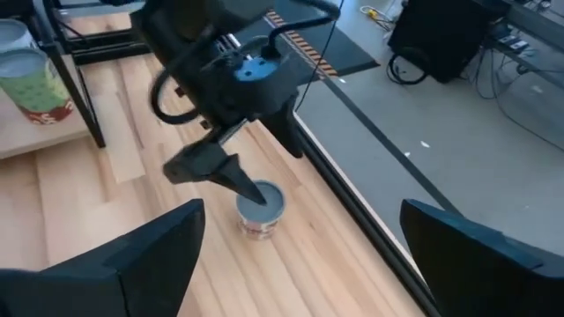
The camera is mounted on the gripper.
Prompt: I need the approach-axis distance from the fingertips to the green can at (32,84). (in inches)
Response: Around 11.1in forward.

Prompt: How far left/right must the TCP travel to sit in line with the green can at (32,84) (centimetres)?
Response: Should be 33.0cm to the left.

